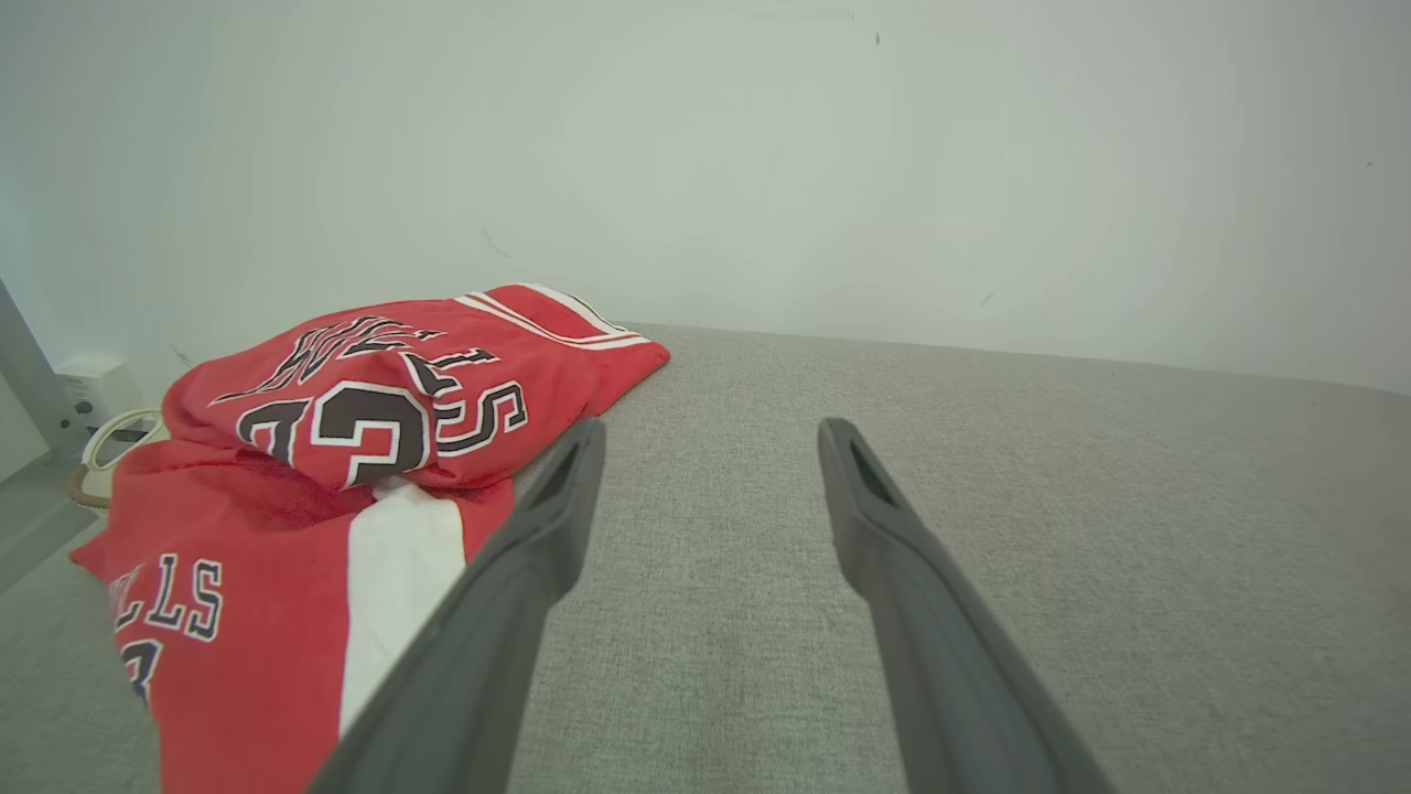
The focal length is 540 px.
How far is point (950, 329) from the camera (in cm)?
62.3
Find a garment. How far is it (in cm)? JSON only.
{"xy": [305, 516], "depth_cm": 20.0}
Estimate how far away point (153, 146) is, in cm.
55.9
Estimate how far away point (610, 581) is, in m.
0.21
